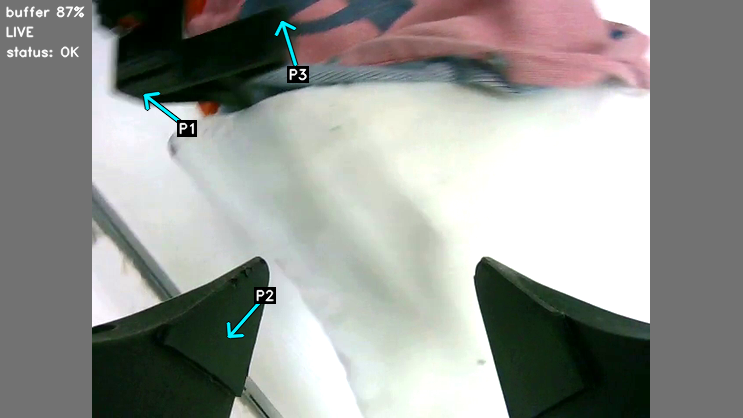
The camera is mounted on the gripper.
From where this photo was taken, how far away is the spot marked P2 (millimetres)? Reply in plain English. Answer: The spot marked P2 sits about 108 millimetres away.
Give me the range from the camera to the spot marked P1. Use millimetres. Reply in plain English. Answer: Roughly 178 millimetres from the viewpoint.
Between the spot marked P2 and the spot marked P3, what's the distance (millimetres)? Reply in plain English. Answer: That's roughly 129 millimetres.
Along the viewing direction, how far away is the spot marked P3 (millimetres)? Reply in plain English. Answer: Estimated at 148 millimetres.
